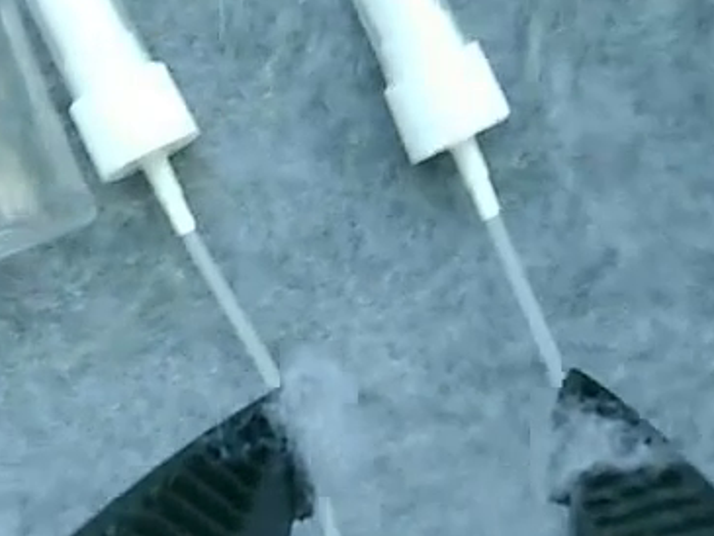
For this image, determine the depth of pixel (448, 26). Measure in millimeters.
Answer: 184
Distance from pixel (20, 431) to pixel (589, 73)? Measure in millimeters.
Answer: 154
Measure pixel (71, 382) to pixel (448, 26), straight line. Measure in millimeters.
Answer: 117
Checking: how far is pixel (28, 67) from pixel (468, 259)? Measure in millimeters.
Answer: 107
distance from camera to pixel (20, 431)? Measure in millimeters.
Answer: 205
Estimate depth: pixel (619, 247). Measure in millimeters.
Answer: 206
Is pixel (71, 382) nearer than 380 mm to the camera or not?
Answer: Yes.
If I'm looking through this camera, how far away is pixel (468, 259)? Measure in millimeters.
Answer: 205
